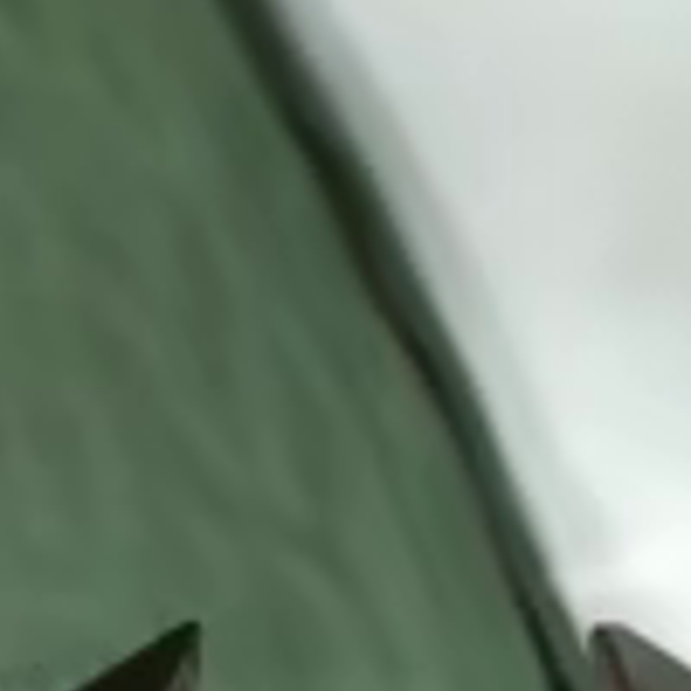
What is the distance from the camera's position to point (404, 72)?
215 mm

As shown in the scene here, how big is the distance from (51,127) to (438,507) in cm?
9.2

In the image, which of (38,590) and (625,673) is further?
(38,590)

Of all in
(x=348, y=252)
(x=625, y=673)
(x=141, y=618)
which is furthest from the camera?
(x=141, y=618)

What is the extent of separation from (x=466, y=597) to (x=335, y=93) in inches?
3.20

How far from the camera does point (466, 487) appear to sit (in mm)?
238

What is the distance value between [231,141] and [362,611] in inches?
3.24

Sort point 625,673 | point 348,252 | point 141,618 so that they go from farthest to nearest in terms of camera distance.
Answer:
point 141,618, point 348,252, point 625,673

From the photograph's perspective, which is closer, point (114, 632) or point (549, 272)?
point (549, 272)

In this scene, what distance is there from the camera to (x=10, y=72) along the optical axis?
269mm

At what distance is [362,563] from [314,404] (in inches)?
1.14

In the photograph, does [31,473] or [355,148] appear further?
[31,473]

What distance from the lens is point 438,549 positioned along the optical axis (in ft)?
0.811

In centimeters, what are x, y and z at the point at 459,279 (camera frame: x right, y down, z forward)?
(1.6, -0.9, 22.3)

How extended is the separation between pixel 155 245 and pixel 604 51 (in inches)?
3.75

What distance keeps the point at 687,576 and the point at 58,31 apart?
13.1cm

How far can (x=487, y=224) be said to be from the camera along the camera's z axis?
216mm

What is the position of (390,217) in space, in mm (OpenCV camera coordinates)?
(6, -18, 226)

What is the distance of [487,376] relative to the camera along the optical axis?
0.742 ft

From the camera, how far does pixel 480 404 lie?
22.9 cm

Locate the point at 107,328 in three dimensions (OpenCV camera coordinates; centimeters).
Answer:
(-4.2, -0.3, 28.0)

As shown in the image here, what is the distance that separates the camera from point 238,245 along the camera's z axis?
0.250 metres

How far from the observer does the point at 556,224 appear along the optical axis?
208 millimetres
